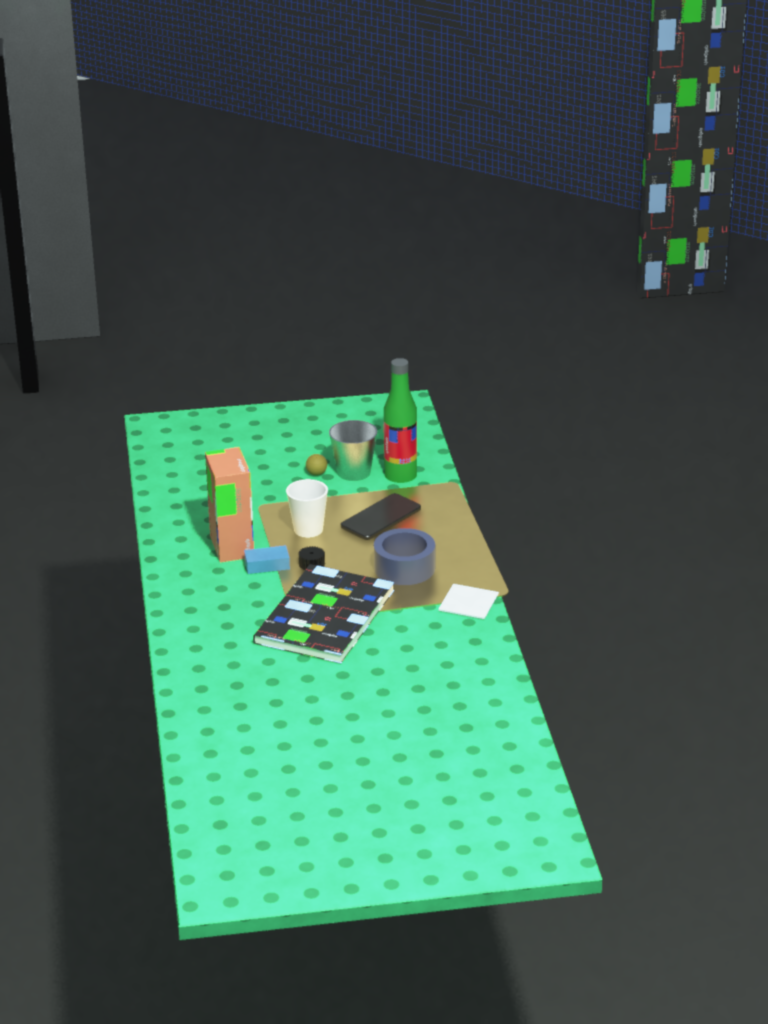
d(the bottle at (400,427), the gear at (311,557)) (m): 0.3
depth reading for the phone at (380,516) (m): 3.9
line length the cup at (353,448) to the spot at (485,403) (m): 2.0
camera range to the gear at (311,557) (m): 3.7
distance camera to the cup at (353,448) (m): 4.0
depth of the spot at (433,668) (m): 3.5
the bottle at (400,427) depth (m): 3.9
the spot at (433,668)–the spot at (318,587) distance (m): 0.3
